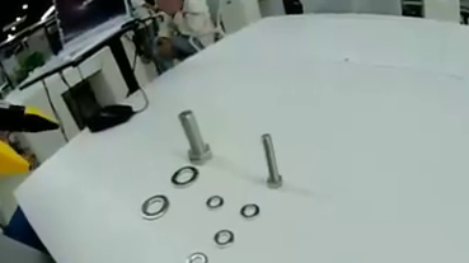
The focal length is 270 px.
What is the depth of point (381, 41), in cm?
52.9
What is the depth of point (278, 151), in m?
0.318
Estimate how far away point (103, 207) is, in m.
0.334
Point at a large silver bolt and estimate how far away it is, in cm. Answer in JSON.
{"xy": [200, 153], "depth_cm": 34.4}
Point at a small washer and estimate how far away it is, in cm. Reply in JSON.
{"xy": [155, 205], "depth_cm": 30.9}
